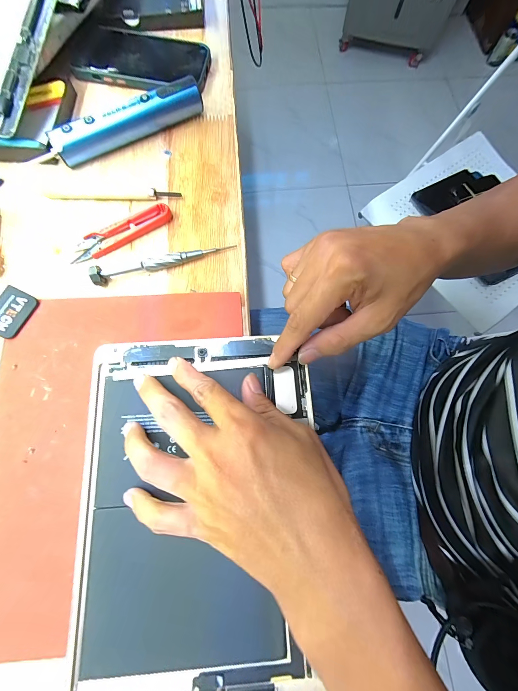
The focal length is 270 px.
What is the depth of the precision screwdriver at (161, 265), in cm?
24.4
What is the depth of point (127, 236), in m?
0.249
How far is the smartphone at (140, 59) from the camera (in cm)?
31.1
